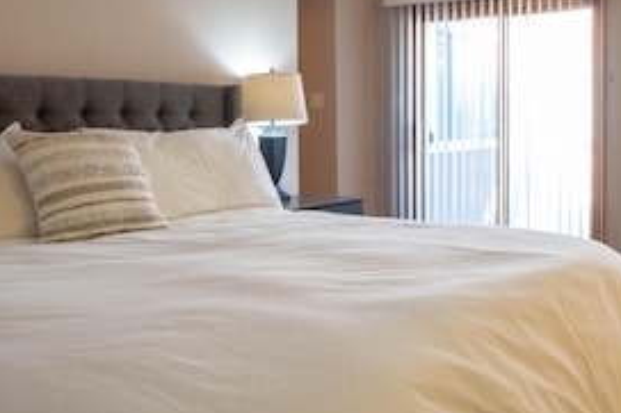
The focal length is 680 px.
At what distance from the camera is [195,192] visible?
2602 millimetres

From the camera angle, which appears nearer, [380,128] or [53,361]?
[53,361]

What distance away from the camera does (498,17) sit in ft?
14.5

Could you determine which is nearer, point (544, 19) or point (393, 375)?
point (393, 375)

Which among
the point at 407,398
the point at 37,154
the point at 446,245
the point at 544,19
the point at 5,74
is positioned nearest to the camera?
the point at 407,398

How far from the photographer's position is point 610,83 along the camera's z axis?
4.09 m

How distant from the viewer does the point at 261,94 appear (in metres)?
3.35

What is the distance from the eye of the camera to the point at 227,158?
279 cm

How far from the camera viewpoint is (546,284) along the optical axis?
1423mm

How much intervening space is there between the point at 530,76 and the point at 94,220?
3191 mm

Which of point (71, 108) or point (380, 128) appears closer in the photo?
point (71, 108)

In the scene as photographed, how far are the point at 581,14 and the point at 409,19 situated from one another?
1.22 meters

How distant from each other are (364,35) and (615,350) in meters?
3.86

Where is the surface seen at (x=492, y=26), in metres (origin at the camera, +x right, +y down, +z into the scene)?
(1.25, -1.24, 4.47)

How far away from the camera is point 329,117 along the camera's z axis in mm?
4753

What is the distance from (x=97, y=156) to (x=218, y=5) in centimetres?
146

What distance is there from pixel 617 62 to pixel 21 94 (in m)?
3.34

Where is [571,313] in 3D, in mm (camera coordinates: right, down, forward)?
(545, 220, 1395)

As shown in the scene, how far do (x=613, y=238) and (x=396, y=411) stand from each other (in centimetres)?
377

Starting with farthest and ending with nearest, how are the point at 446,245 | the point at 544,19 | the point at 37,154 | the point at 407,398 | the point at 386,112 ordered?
the point at 386,112 → the point at 544,19 → the point at 37,154 → the point at 446,245 → the point at 407,398

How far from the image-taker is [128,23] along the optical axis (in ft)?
10.0

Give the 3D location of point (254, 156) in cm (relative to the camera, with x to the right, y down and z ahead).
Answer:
(-22, -22, 294)

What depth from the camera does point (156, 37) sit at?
3171 millimetres
